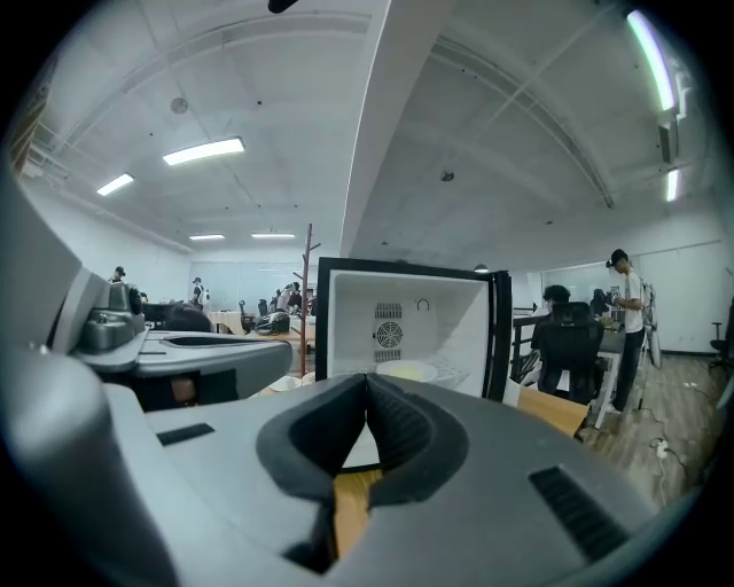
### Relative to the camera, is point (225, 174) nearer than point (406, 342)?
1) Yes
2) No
2

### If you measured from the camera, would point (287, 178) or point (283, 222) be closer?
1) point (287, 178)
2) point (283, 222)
1

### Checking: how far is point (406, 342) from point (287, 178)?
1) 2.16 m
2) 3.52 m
2

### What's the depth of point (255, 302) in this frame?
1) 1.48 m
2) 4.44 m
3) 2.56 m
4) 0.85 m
2

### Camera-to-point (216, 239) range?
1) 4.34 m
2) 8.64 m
1

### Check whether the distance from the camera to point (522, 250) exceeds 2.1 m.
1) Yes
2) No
1

